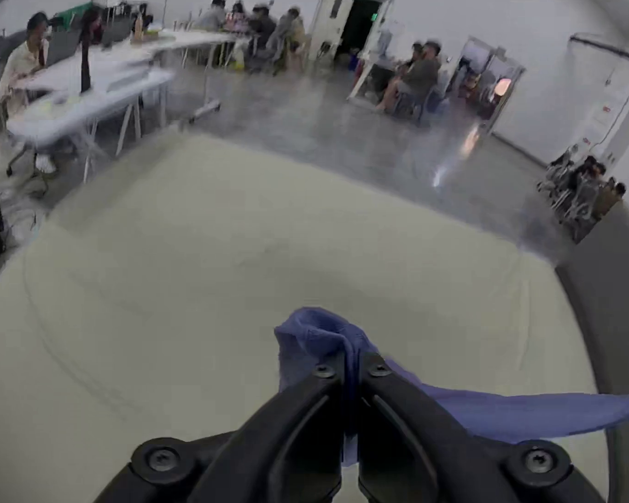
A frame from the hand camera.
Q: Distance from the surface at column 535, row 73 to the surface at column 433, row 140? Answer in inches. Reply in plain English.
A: Measured in 3D, the distance from the surface at column 433, row 140 to the surface at column 535, row 73 is 176.8 inches.
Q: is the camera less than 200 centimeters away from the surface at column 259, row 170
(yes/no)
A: yes
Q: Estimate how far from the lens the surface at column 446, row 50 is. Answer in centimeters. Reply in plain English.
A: Looking through the camera, the surface at column 446, row 50 is about 428.0 centimeters away.
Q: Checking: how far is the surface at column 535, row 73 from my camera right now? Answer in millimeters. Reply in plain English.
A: Relative to the camera, the surface at column 535, row 73 sits at a depth of 3768 millimeters.
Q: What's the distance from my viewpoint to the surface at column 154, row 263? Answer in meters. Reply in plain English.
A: Seen from the camera, the surface at column 154, row 263 lies at a depth of 0.542 meters.
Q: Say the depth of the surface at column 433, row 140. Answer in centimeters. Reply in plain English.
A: The camera sees the surface at column 433, row 140 at a depth of 334.2 centimeters.
